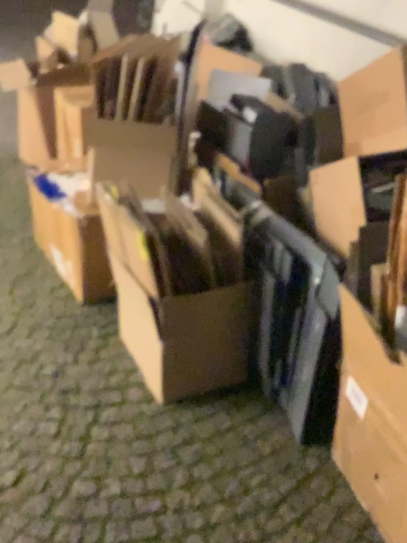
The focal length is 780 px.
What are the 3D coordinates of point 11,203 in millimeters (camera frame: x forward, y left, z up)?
(3446, 845, 301)

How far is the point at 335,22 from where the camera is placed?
9.46 ft

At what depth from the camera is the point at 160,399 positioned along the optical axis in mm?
2171

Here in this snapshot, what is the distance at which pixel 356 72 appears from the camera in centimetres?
205

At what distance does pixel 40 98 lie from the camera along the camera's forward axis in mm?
3498

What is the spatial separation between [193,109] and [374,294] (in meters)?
1.23

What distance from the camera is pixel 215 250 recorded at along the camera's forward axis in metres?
2.10

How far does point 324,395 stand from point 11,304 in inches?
43.9

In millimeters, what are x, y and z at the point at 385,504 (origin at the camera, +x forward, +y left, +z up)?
(1723, -402, -514)

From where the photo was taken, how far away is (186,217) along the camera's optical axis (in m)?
2.10

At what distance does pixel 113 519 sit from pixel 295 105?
134cm

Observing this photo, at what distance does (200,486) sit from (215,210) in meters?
0.75

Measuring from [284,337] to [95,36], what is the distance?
6.83 feet

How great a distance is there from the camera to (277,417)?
217cm

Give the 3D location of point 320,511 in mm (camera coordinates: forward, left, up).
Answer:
(1844, -276, -567)

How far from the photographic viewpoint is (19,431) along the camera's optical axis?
6.76ft

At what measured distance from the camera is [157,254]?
79.0 inches
